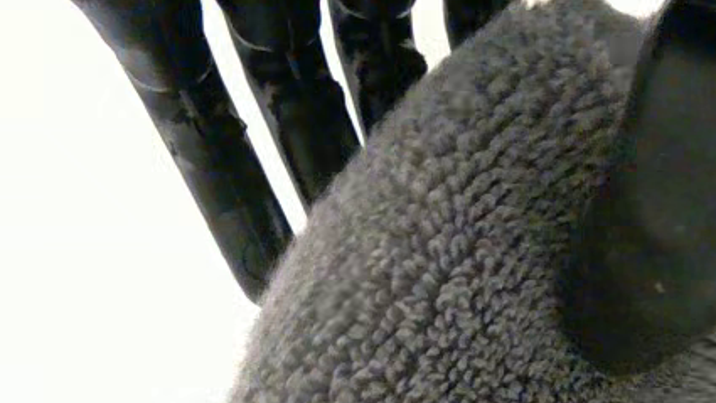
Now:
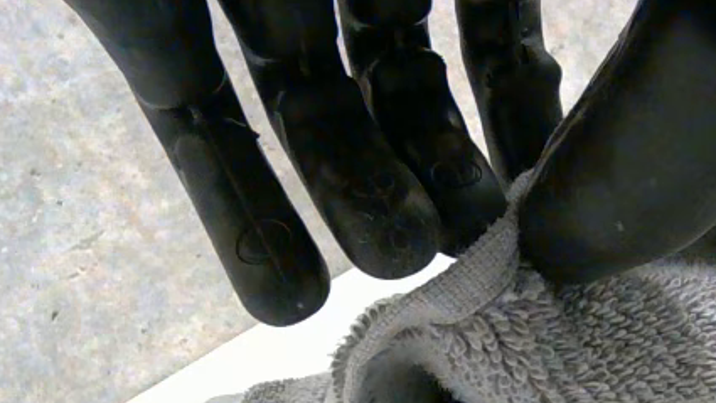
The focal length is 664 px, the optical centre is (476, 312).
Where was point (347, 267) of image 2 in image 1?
hidden
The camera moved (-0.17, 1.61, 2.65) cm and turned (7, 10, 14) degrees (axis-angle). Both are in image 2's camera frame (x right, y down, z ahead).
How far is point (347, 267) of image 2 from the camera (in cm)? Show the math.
In image 1: hidden, so can't triangulate
Estimated depth: about 71.1 cm
